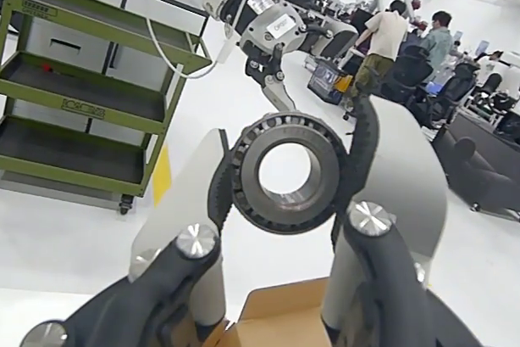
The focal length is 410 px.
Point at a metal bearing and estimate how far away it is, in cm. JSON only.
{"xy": [303, 209], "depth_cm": 12.4}
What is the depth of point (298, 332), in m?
0.595
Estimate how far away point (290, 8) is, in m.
0.426
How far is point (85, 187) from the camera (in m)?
1.709
